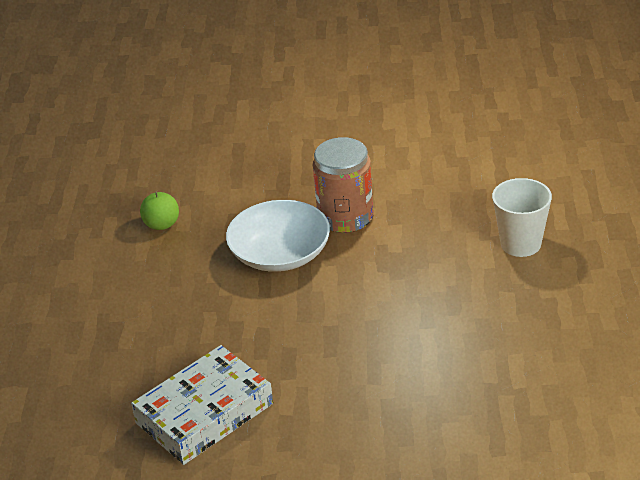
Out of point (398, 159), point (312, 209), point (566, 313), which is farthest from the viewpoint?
point (398, 159)

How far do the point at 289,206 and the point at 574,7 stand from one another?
0.81 meters

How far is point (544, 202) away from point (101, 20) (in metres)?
1.09

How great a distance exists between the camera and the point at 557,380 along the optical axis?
1887 mm

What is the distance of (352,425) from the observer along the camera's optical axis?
1850 millimetres

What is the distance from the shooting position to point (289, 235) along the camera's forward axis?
2167 mm

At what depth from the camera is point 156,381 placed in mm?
1943

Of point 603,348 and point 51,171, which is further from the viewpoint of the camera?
point 51,171

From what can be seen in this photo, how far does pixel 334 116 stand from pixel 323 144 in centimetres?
29.4

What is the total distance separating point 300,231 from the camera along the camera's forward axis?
2.17m

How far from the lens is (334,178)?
82.61 inches

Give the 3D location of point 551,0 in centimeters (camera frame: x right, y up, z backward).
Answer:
(44.8, 46.3, -267.6)

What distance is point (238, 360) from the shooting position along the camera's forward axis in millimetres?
1905

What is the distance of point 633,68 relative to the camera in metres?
2.47

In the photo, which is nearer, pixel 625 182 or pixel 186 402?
pixel 186 402

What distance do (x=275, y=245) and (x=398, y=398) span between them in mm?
382

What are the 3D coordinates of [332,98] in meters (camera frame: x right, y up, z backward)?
(0.022, 0.252, -2.467)
